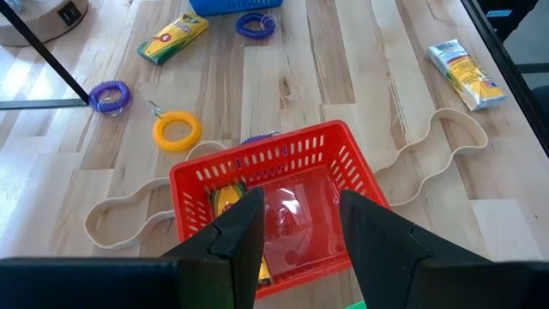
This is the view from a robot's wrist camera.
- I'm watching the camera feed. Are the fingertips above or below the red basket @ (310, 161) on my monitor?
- Below.
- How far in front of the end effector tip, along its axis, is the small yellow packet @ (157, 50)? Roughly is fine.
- About 28 cm.
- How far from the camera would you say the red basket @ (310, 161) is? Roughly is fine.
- About 27 cm.
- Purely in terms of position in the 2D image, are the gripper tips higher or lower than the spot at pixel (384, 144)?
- Lower.
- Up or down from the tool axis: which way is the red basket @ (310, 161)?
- Down.
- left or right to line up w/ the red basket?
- Right.
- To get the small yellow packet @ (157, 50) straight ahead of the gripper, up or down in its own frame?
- Up.
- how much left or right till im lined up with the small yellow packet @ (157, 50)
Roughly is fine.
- Left 16 cm.
